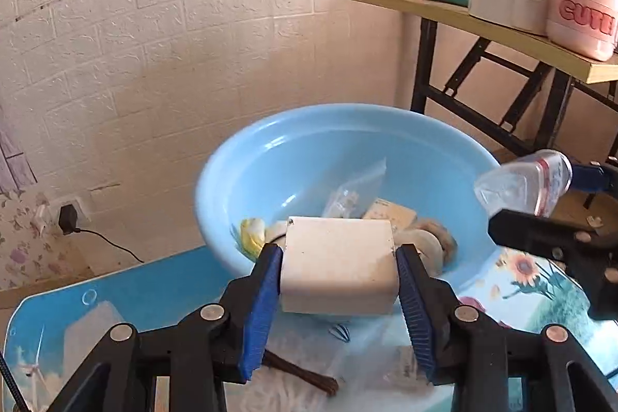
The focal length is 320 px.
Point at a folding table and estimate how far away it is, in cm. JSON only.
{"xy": [515, 36], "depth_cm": 34.3}
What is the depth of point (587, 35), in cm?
26.3
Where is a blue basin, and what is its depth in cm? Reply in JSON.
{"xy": [252, 166], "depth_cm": 29.6}
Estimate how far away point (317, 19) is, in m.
0.690
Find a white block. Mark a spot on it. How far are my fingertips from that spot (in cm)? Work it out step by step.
Where the fingertips would meet: pixel (335, 252), depth ≈ 13.1 cm
White block: pixel (339, 264), depth ≈ 10.9 cm
Forward = object depth − fingertip depth = 10.9 − 13.1 = -2.2 cm
Right of the fingertips ≈ 0.1 cm
Down from the fingertips ≈ -0.1 cm
Total distance = √(forward² + right² + down²) = √((-2.2)² + 0.1² + (-0.1)²) = 2.2 cm
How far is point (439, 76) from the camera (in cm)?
89.6
